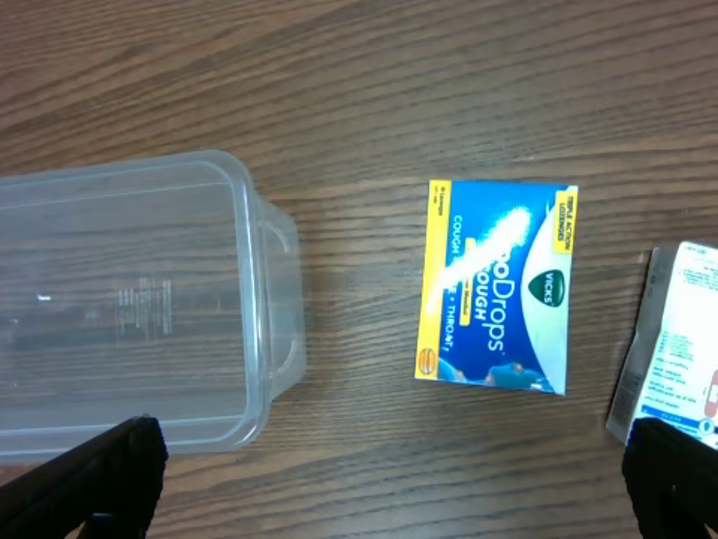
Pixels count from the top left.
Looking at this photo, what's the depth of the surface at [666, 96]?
~27.2 cm.

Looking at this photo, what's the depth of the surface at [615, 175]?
~27.6 cm.

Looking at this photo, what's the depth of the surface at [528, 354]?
~25.4 cm.

